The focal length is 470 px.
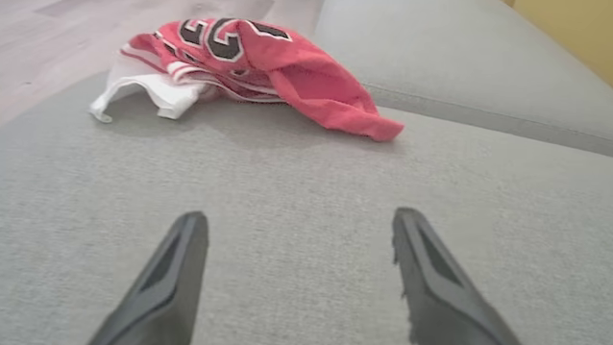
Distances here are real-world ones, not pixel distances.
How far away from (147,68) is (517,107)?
0.52m

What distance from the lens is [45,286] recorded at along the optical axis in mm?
230

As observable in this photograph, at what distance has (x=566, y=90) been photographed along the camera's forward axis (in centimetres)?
73.6

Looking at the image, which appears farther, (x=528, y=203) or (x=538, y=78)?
(x=538, y=78)

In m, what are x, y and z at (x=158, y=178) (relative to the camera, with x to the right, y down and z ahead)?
(-0.100, 0.004, 0.315)

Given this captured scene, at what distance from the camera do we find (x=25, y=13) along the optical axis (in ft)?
5.23

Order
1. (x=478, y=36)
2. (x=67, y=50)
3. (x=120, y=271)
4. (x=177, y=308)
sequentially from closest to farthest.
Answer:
(x=177, y=308)
(x=120, y=271)
(x=478, y=36)
(x=67, y=50)

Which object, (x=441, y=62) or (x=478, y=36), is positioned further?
(x=478, y=36)

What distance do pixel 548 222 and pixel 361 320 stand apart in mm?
184

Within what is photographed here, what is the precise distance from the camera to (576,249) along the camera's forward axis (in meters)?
0.32

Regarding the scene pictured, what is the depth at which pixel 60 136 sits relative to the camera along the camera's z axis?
1.145 feet

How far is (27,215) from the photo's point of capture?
10.62 inches

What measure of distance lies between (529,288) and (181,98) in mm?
282

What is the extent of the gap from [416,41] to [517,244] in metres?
0.54

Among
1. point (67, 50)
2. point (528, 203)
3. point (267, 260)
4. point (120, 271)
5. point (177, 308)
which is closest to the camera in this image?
point (177, 308)

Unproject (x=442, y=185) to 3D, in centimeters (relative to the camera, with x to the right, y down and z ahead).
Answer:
(10.4, 1.1, 36.2)

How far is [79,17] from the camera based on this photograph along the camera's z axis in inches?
65.05

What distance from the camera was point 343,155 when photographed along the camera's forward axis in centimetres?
37.7

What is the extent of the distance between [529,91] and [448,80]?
0.425ft

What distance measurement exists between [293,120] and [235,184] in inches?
4.71

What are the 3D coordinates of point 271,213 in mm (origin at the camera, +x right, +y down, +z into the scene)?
(-22, 27, 299)

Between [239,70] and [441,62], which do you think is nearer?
[239,70]

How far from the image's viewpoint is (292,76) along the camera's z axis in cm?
38.7
